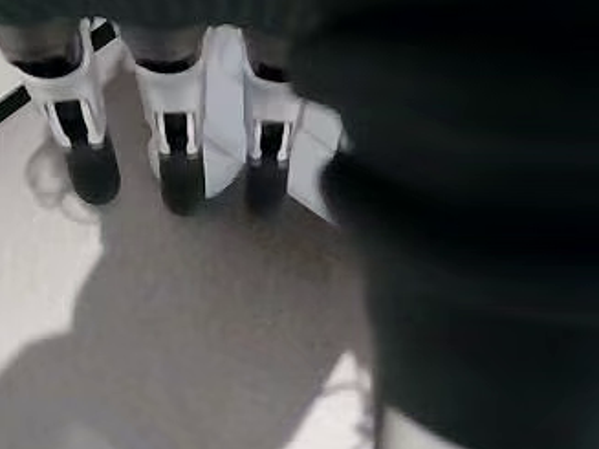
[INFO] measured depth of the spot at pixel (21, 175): 22.1 in.
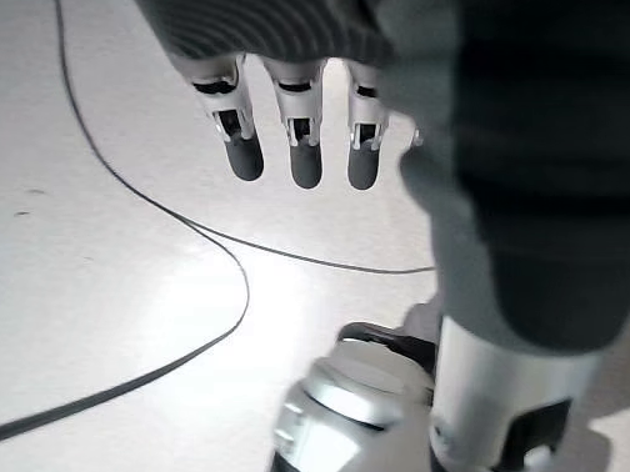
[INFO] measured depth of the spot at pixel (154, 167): 25.4 in.
